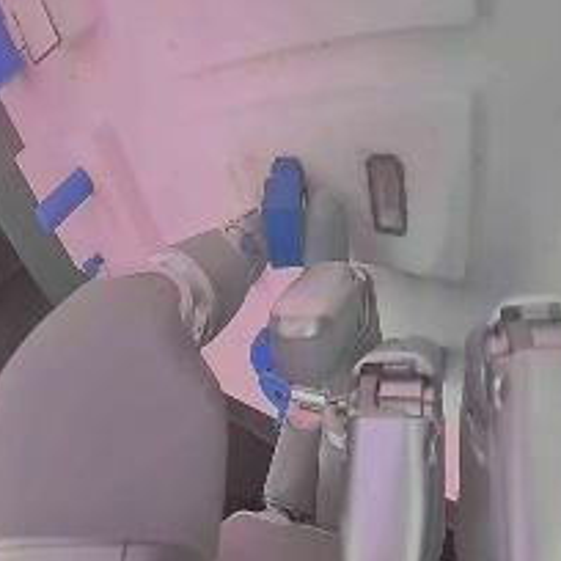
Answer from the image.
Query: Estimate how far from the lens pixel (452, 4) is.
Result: About 7.6 cm
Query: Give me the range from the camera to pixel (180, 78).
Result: About 14.3 cm
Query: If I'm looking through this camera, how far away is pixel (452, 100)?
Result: About 9.1 cm
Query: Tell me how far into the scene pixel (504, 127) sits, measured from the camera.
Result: About 9.1 cm
